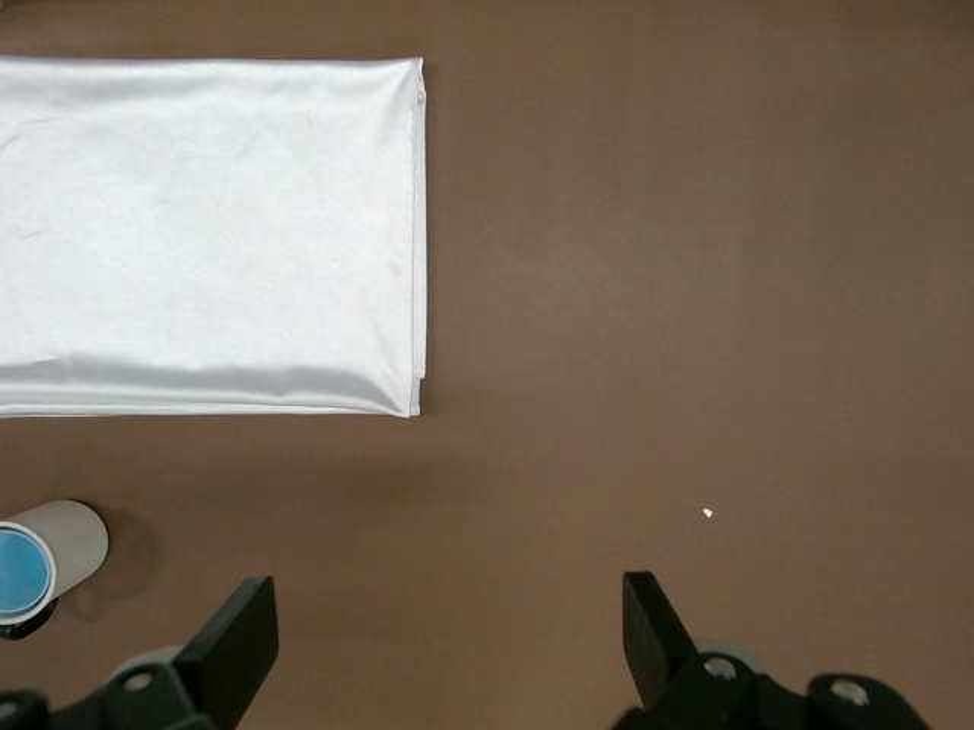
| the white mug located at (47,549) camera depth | 52.5 cm |
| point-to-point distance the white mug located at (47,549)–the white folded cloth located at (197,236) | 32.0 cm |
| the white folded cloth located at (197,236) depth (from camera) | 58.8 cm |
